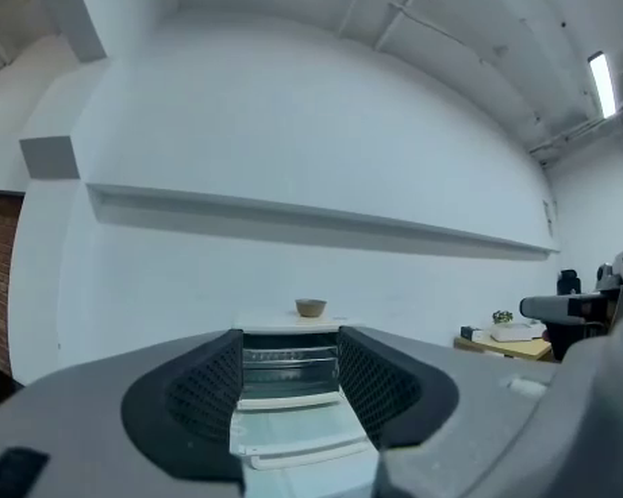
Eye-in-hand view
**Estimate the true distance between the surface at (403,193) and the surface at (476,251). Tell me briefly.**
approx 945 mm

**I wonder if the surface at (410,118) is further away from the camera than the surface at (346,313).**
Yes.

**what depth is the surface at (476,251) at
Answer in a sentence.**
That's 1405 mm.

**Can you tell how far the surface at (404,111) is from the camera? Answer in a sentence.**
The surface at (404,111) sits about 1176 mm away.

